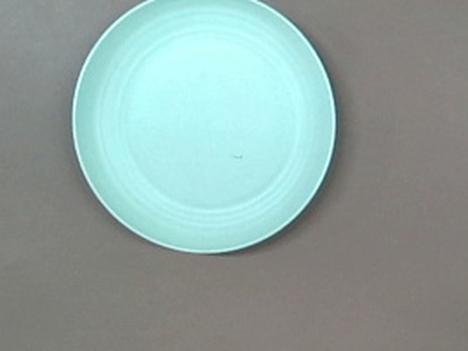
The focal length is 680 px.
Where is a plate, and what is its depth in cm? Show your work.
Location: (202, 98)
Edge pixels: (73, 120), (334, 120)
Span in the image = 334 - 73 = 261 px
True span ≈ 22.6 cm
Distance from the camera = focal length * true span / span in the image = 680 * 22.6 / 261 = 58.9 cm
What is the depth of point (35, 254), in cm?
61.6
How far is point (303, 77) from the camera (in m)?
0.583
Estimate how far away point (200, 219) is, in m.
0.599
